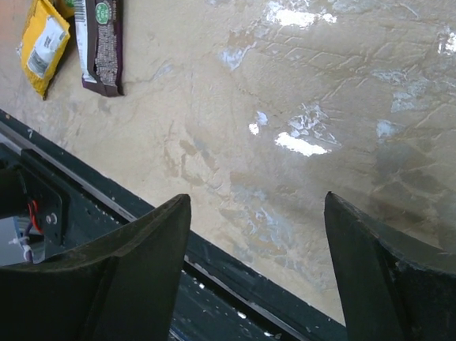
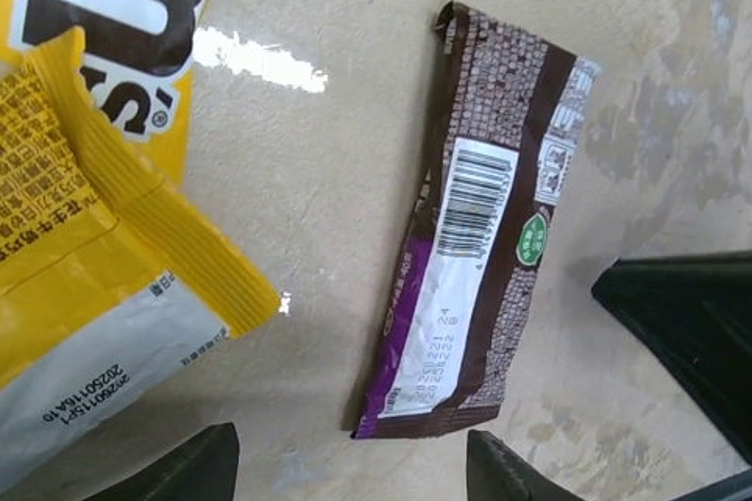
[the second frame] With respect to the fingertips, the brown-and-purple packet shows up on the right side of the frame.
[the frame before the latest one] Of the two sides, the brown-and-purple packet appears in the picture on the left.
